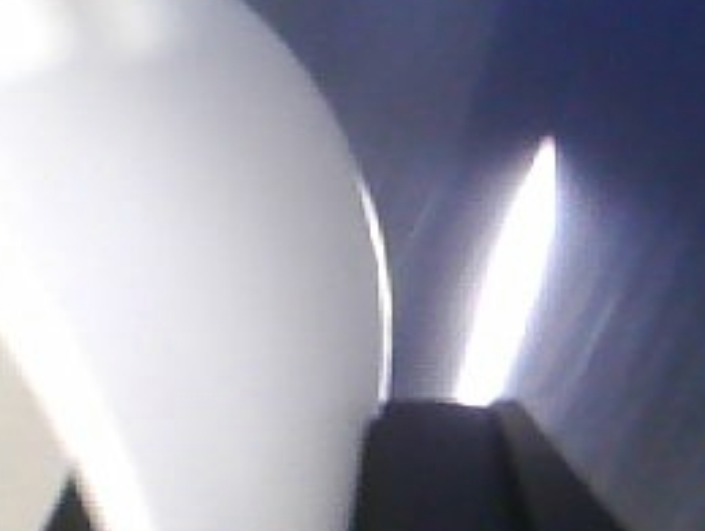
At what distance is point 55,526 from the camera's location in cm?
9.1

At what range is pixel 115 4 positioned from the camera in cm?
10.6

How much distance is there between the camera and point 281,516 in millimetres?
91

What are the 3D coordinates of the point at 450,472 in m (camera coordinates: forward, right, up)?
(0.105, 0.007, -0.016)

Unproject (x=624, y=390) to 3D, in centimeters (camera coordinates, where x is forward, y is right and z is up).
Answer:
(35.7, 7.0, -3.2)

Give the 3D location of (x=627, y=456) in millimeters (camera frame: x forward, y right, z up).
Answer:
(354, 70, -48)

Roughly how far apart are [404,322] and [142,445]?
298 millimetres

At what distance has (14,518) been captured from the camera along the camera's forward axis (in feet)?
0.516

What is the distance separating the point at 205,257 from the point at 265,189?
0.051ft

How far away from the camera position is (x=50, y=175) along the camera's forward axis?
0.077 m

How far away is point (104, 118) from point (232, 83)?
2.6cm

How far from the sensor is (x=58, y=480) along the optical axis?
155 millimetres

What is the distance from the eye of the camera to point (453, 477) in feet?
0.342

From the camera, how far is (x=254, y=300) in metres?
0.095

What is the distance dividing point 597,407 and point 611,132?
7.7 centimetres

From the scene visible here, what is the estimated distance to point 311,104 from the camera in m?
0.132

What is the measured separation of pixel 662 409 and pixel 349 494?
0.866ft
